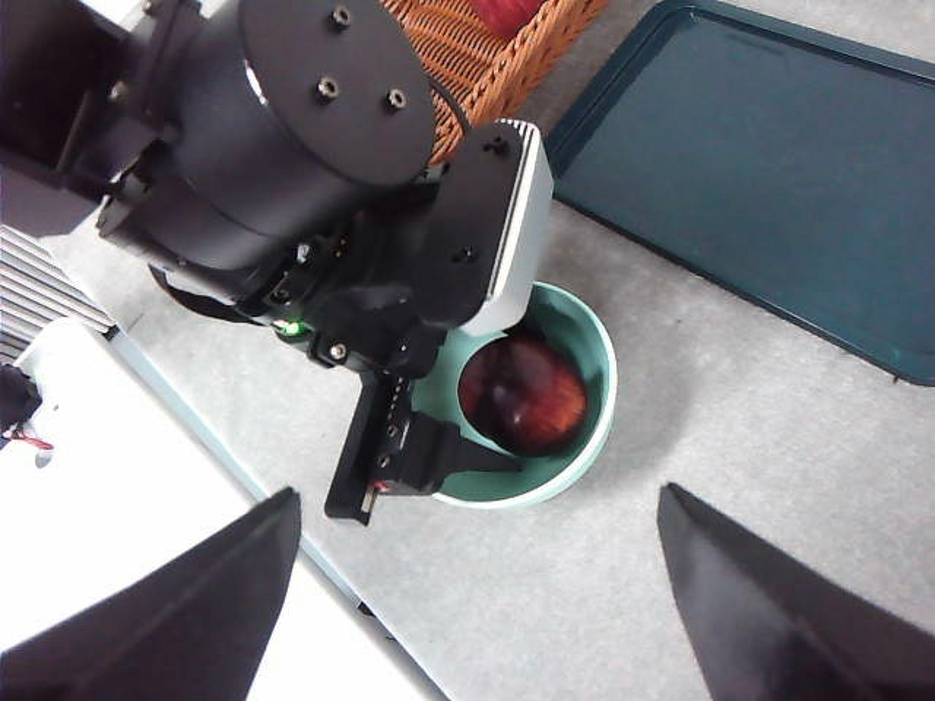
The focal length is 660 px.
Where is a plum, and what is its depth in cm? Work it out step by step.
Pixel: (523, 395)
Edge pixels: (474, 356), (575, 435)
Size in the image = √((575 - 474)² + (435 - 356)²) = 128 px
Real size ≈ 6.2 cm
Distance = focal length · real size / size in the image = 660 · 6.2 / 128 = 32.0 cm
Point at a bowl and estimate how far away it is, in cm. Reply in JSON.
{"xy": [598, 395], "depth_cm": 31.8}
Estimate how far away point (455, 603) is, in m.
0.344
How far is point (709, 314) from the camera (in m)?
0.353
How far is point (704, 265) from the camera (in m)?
0.358
